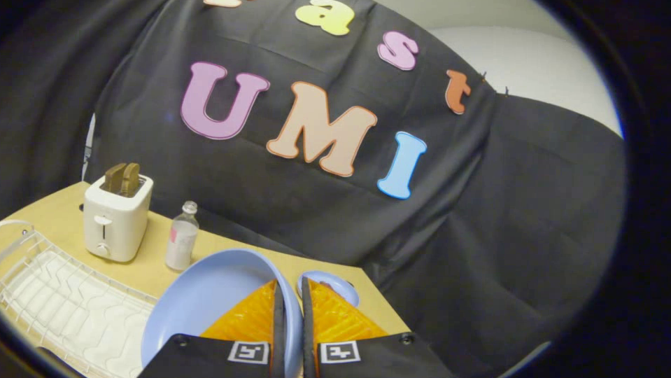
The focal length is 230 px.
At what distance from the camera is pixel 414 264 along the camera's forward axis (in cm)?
105.1

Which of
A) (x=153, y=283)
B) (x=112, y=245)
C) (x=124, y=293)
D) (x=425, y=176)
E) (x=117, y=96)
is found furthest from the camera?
(x=425, y=176)

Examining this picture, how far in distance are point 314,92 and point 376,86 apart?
24.8cm

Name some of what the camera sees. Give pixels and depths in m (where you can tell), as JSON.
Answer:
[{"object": "pale blue round plate", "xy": [208, 300], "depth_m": 0.175}, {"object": "white wire dish rack", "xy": [54, 293]}, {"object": "light wooden table", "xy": [138, 273], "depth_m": 0.310}, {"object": "pale cap", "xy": [190, 206], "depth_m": 0.370}]

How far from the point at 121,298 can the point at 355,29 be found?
117.9 centimetres

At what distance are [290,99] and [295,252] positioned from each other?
0.642m

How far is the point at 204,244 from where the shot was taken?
54.0 centimetres

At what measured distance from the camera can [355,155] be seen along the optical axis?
0.816m

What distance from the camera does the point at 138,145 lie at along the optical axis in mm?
559

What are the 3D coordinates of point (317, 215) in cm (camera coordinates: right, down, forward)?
(-6.5, 11.0, 83.0)

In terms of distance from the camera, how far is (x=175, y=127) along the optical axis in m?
0.596

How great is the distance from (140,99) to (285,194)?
0.674 meters

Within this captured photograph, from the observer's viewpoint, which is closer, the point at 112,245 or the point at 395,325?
the point at 112,245

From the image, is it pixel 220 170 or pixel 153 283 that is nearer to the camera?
pixel 153 283

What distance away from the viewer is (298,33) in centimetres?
64.4

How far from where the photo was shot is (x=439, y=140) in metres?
0.926

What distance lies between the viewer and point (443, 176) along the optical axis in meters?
0.927

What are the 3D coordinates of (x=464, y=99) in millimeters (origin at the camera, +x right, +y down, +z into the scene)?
(667, -498, 930)
